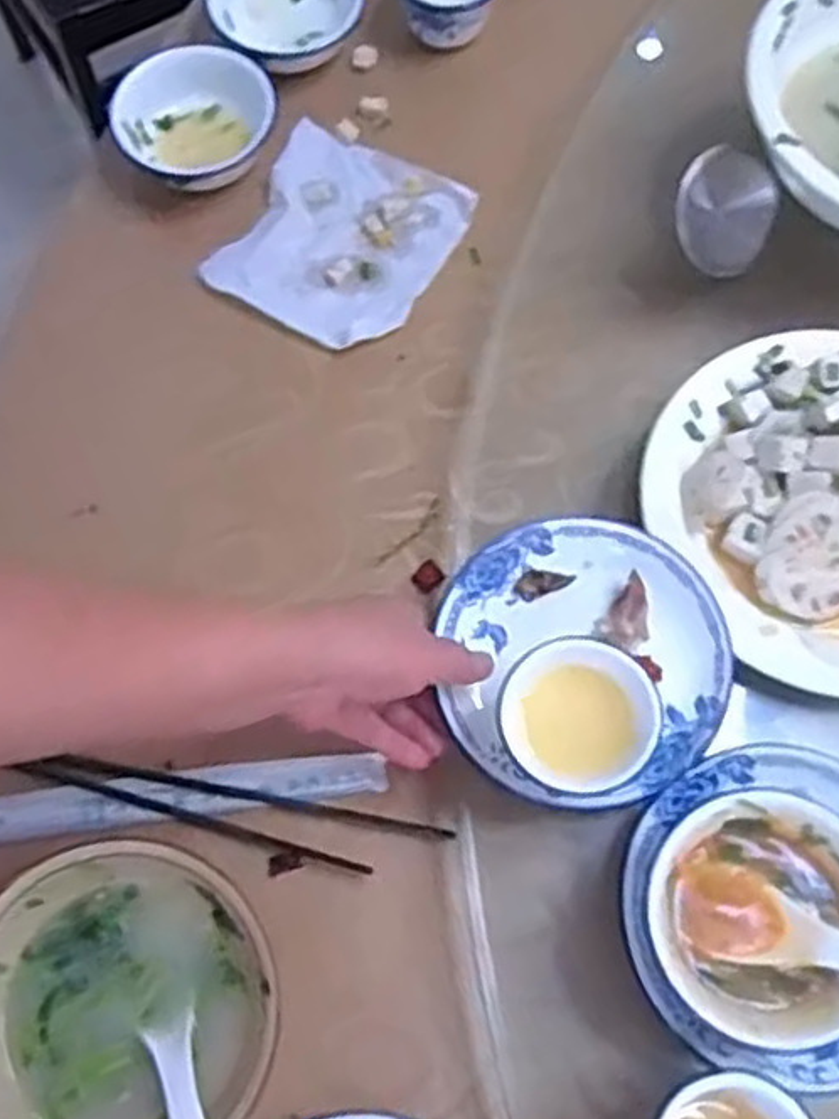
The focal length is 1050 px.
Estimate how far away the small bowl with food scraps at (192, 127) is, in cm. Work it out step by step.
Opposite edges: (107, 113), (277, 113)
Physical span ≈ 12.0 cm
Span in pixels = 277 − 107 = 170 px
Depth = focal length × physical span / span in pixels = 1050 × 12.0 / 170 = 74.1 cm
